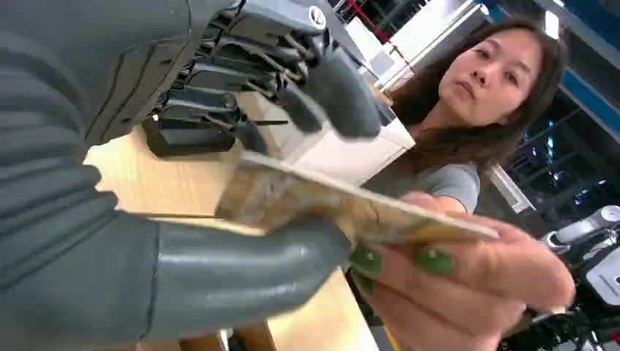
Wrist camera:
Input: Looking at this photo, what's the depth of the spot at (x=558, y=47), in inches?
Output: 22.1 in.
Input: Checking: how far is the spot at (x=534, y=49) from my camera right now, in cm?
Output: 56.8 cm.
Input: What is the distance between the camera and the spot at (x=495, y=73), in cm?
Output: About 58.3 cm from the camera.
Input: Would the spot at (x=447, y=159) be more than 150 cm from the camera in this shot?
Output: no
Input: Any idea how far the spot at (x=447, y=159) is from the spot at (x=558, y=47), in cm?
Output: Close to 26.8 cm.
